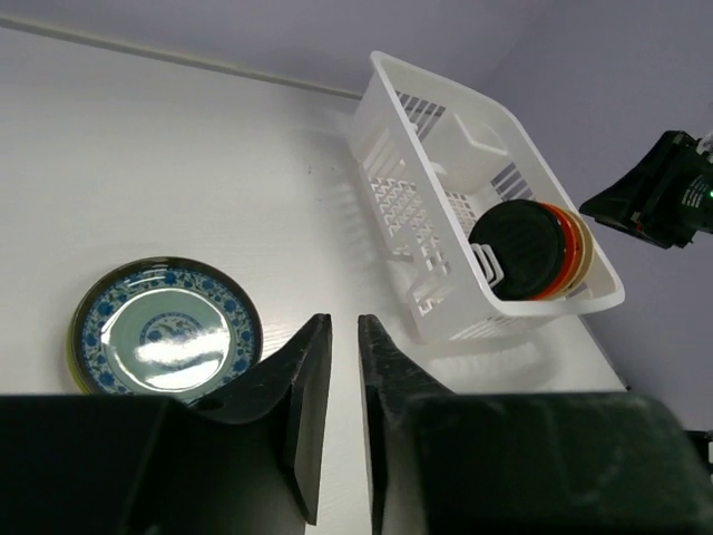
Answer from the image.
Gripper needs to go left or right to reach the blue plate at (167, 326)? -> My answer: left.
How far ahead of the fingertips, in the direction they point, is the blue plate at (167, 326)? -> 12.3 cm.
